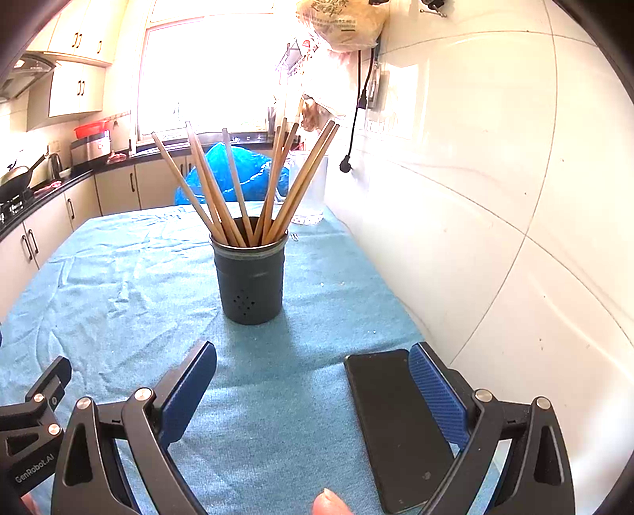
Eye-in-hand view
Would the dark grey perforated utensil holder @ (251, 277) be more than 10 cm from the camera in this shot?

Yes

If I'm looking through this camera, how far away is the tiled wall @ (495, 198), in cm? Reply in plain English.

From the viewpoint of this photo, the tiled wall @ (495, 198) is 25.1 cm away.

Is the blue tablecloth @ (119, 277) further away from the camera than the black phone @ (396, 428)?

Yes

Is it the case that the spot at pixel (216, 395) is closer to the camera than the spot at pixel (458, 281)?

Yes

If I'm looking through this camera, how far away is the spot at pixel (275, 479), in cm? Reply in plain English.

From where the picture was taken, the spot at pixel (275, 479) is about 13.3 cm away.

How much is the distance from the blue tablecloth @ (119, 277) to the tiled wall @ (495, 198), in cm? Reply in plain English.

Taking depth into account, the blue tablecloth @ (119, 277) and the tiled wall @ (495, 198) are 57.0 cm apart.

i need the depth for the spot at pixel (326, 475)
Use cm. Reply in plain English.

In camera coordinates, the spot at pixel (326, 475) has a depth of 13.9 cm.

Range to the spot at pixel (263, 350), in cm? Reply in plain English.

The camera is separated from the spot at pixel (263, 350) by 24.0 cm.

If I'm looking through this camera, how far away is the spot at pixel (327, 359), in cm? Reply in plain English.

The spot at pixel (327, 359) lies at roughly 23.7 cm from the camera.

